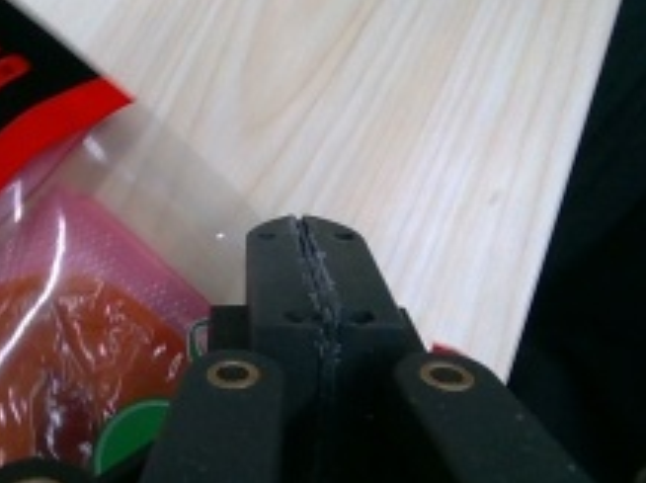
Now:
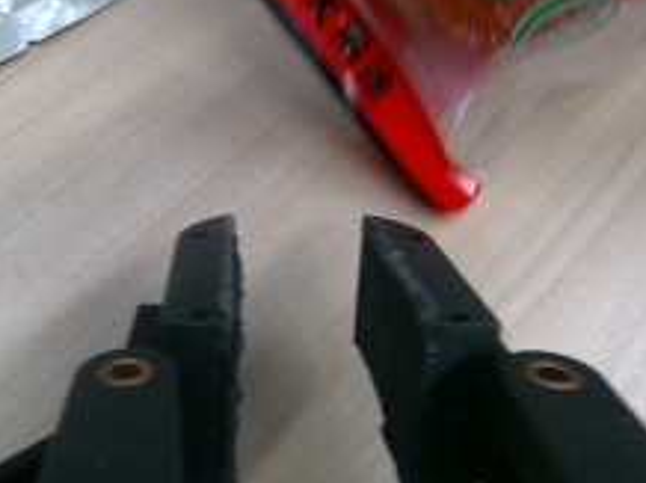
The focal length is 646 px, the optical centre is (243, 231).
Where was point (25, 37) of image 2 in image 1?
out of view
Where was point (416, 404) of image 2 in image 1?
on the gripper
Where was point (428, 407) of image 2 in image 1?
on the gripper
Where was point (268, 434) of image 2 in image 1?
out of view
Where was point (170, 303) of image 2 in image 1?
on the gripper
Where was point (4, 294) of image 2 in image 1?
out of view
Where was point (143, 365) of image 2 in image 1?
on the gripper
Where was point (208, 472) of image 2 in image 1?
on the gripper
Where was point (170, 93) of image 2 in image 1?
out of view
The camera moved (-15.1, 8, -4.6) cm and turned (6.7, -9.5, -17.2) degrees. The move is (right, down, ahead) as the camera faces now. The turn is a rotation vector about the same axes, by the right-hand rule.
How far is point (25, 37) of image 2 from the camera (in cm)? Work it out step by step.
In image 1: out of view, so can't triangulate
Depth by eye: about 14.1 cm
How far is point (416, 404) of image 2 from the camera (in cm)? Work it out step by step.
In image 1: it moves with the camera, so can't triangulate
Depth by eye: about 7.6 cm
